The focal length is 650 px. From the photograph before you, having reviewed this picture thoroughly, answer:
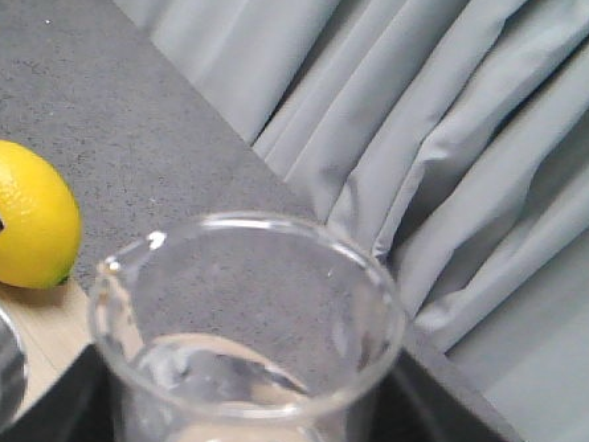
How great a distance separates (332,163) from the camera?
646mm

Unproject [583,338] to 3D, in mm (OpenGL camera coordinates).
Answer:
(243, -99, -574)

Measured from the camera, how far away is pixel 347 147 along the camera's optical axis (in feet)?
2.10

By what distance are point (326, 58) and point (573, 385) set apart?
370 mm

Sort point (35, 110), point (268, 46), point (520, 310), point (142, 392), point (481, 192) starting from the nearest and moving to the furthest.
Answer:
point (142, 392) < point (35, 110) < point (481, 192) < point (520, 310) < point (268, 46)

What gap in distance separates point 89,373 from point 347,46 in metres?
0.55

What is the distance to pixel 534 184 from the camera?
1.830 feet

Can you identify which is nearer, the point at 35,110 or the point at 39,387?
the point at 39,387

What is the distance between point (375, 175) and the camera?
61.9cm

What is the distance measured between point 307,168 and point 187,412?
1.883ft

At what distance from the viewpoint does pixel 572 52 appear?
1.706 ft

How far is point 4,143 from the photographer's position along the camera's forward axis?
1.084ft

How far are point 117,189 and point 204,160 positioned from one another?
0.13 m

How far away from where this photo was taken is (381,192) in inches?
24.17

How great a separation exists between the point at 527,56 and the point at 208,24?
13.76 inches

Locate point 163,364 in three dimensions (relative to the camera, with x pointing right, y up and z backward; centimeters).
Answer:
(-2.6, -2.8, -12.7)

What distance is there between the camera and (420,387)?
0.321 ft

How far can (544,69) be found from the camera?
52.1 centimetres

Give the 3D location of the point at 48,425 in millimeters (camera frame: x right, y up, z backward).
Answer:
(-32, -27, -83)

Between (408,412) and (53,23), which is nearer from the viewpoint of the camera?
(408,412)

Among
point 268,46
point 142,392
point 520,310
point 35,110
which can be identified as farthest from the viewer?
point 268,46

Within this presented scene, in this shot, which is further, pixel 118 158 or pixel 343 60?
pixel 343 60

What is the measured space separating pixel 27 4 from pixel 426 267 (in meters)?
0.46
